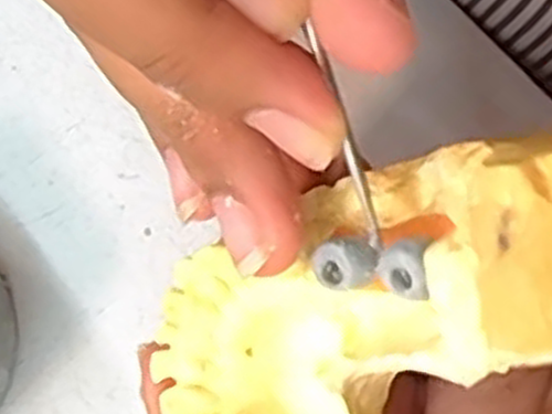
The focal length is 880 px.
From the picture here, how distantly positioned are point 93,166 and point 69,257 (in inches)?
0.79

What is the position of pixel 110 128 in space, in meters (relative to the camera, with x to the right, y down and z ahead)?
(-0.035, -0.017, 0.184)

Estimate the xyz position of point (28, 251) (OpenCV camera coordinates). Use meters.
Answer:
(-0.051, 0.009, 0.176)

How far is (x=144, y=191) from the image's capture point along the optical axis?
0.595 feet

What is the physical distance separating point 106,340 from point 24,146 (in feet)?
0.15

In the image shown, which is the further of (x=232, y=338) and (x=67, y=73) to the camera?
(x=67, y=73)

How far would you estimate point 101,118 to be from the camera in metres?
0.18

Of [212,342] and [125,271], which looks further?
[125,271]

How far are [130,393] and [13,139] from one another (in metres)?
0.06

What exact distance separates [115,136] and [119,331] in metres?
0.04

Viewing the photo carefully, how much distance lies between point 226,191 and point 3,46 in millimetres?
96

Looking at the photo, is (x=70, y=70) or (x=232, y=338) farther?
(x=70, y=70)

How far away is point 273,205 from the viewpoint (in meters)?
0.11

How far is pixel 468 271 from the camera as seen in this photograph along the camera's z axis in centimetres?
9.7

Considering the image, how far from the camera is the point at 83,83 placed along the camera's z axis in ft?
0.61

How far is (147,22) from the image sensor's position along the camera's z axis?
9.6 cm

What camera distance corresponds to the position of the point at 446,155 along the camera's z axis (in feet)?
0.38

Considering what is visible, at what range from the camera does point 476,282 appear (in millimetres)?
96

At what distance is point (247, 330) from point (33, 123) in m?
0.08

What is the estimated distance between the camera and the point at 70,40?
187mm

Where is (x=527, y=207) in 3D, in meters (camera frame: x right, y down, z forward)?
(0.025, 0.000, 0.098)
